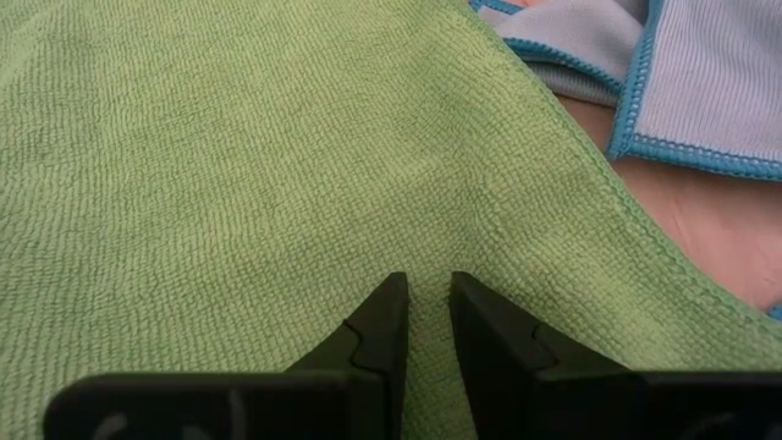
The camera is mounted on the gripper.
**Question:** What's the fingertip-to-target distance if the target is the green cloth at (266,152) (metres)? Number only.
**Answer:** 0.073

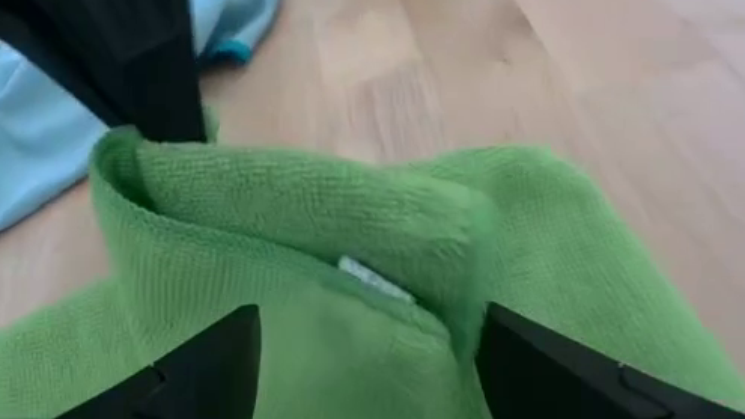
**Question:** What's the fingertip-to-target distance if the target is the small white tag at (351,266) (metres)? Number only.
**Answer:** 0.013

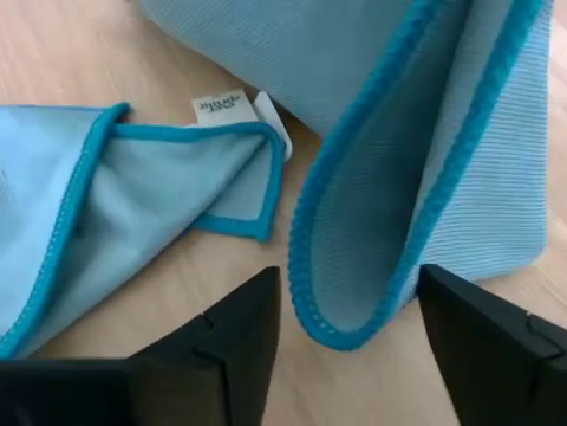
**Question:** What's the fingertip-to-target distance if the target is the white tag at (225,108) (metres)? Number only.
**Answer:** 0.103

